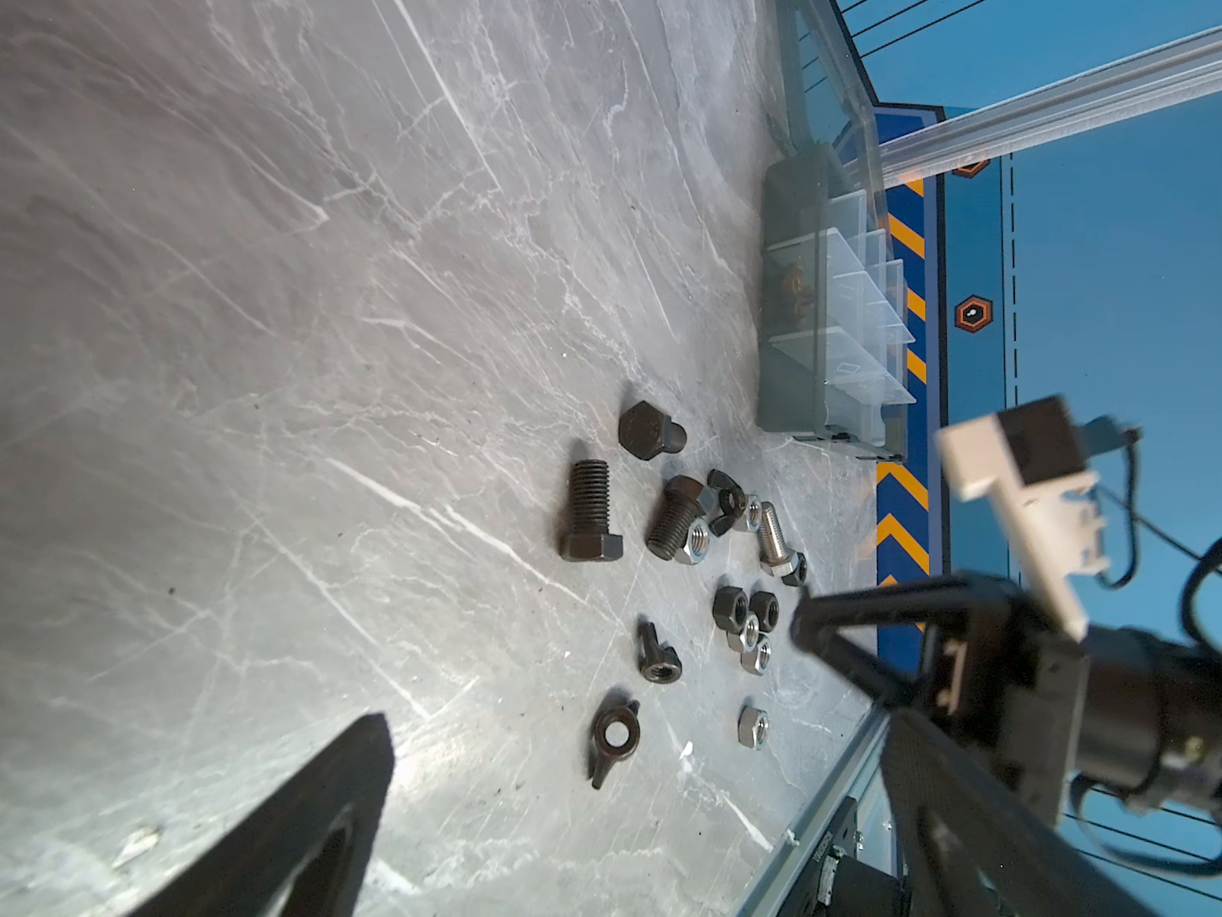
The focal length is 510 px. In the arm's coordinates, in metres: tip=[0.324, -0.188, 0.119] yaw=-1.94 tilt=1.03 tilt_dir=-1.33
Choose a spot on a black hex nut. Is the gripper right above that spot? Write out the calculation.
Black hex nut: pixel (651, 434)
Going straight down, the gripper lands at: (368, 639)
Offset right in the picture ~ 0.121 m
Offset up in the picture ~ 0.065 m
Picture right, in the arm's axes = (cos(yaw), sin(yaw)) = (cos(-1.94), sin(-1.94)) = (-0.361, -0.933)
Picture up, in the arm's axes = (-sin(yaw), cos(yaw)) = (0.933, -0.361)
Move = offset right * picture right + offset up * picture up = 0.121 * (-0.361, -0.933) + 0.065 * (0.933, -0.361) = (0.017, -0.136) m
Target = tip + move = (0.324, -0.188) + (0.017, -0.136) = (0.341, -0.324) m
Distance to move = sqrt(0.017**2 + (-0.136)**2) = 0.137 m
Lined up (within 0.02 m)? 0.137 >= 0.02, so no
